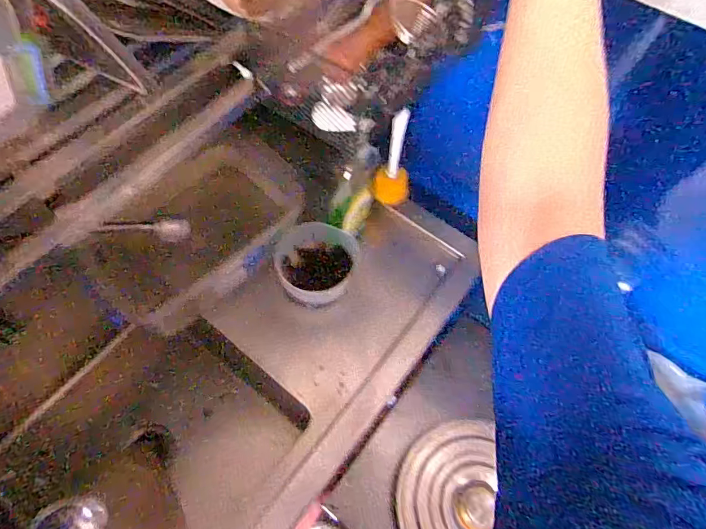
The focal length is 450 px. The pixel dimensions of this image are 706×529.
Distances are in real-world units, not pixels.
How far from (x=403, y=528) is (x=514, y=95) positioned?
3.192ft

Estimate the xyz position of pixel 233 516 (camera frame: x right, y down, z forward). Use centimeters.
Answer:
(-19.4, 40.8, 70.7)

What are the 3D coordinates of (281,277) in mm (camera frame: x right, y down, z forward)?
(-137, 24, 842)

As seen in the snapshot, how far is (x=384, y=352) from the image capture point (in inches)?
33.82

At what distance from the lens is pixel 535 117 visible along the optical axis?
32.7cm

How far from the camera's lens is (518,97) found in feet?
1.10

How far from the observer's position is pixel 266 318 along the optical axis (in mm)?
827

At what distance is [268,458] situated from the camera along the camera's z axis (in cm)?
76.7

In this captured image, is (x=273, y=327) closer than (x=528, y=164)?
No

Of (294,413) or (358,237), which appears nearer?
(294,413)

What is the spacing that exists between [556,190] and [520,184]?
0.03m

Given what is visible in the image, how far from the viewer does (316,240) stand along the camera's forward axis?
2.804 ft

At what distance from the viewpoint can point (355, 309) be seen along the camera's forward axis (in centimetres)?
87.2

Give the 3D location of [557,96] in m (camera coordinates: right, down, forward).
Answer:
(0.141, -0.117, 0.323)

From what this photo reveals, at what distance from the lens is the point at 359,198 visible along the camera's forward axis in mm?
844

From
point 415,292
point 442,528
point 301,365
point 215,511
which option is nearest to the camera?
point 215,511

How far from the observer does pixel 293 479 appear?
741 mm

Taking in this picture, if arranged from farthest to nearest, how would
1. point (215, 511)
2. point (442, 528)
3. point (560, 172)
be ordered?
point (442, 528)
point (215, 511)
point (560, 172)

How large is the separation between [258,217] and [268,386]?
310 mm

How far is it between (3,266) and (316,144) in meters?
0.54

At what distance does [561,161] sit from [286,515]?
2.204ft

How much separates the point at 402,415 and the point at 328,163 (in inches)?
24.12

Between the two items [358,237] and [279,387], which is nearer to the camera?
[279,387]
